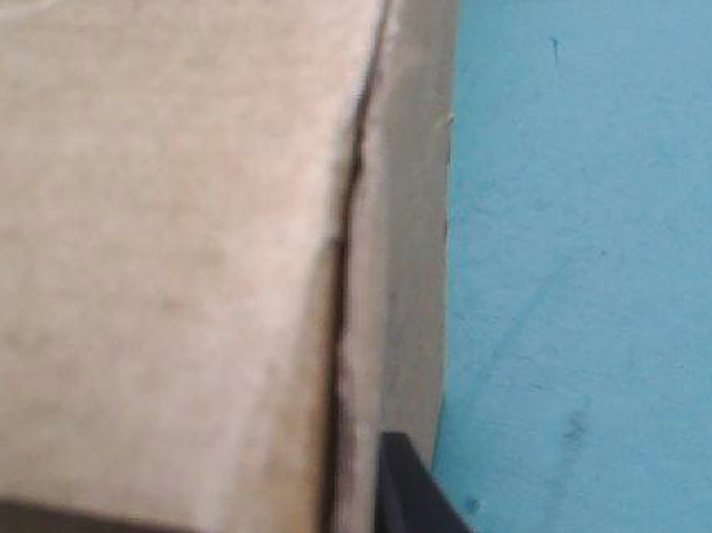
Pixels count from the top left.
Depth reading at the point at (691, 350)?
25.4 cm.
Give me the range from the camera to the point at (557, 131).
Close to 29.2 cm.
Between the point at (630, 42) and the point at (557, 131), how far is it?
My estimate is 4.7 cm.
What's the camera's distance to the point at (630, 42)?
The depth is 30.6 cm.
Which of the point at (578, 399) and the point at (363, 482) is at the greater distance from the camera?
The point at (578, 399).
